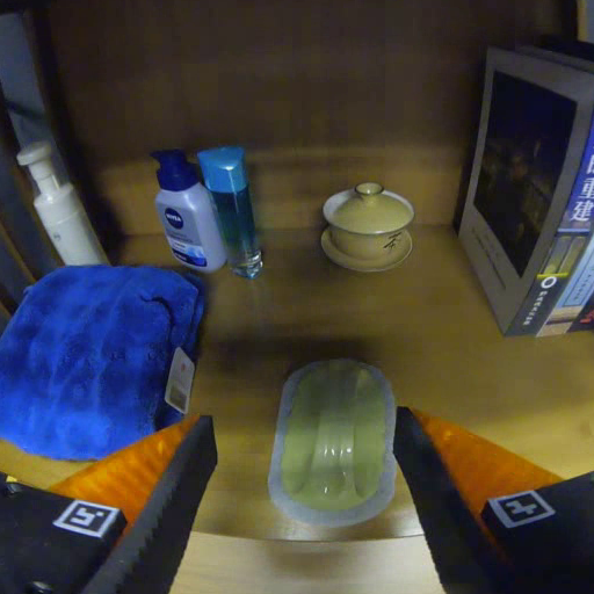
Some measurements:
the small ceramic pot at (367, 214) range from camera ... 335 millimeters
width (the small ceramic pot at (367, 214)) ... 76 millimeters
